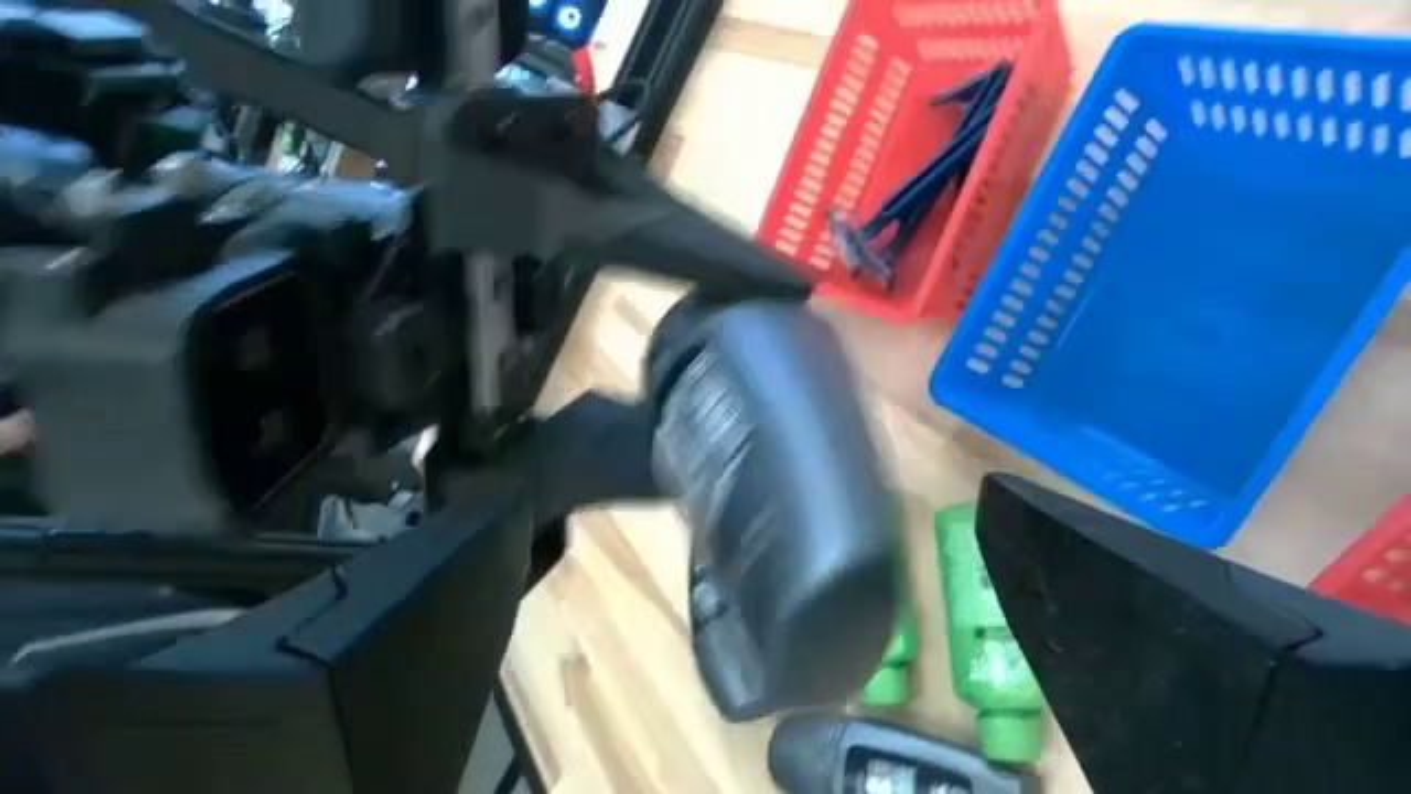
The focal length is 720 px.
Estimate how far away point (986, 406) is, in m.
0.277
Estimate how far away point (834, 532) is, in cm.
11.0
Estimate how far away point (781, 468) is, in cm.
11.9
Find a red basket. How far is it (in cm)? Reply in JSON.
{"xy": [913, 45], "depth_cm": 36.9}
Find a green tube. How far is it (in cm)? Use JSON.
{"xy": [993, 673], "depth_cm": 27.4}
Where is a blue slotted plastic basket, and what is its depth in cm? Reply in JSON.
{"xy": [1193, 283], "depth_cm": 26.9}
